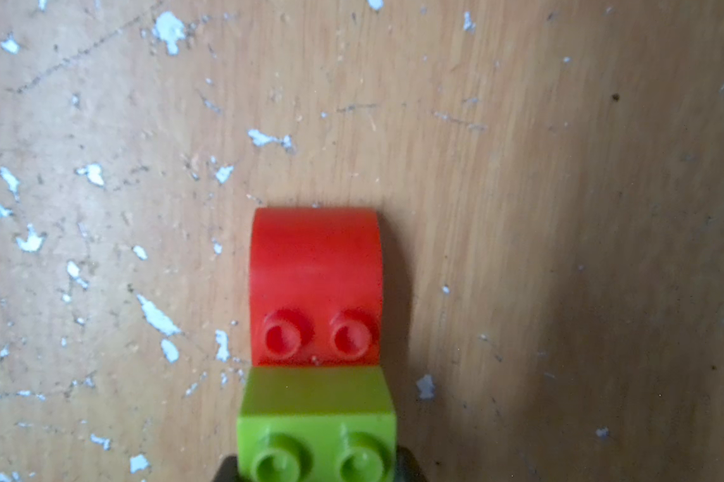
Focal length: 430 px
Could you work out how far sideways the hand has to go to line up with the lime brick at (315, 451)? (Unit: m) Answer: 0.002 to the right
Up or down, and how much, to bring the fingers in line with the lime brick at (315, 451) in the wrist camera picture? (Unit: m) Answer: 0.016 up
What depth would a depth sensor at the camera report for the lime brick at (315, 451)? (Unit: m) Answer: 0.082
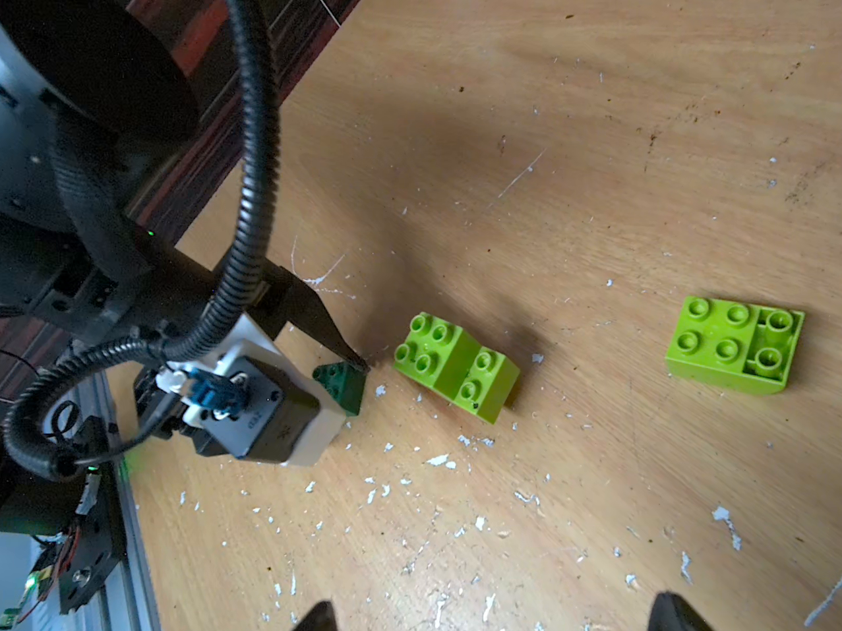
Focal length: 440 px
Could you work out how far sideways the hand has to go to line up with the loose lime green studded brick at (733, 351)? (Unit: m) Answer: 0.104 to the right
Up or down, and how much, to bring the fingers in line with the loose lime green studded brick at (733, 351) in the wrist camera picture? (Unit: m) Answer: 0.010 up
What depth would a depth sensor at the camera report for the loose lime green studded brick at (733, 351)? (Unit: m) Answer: 0.189
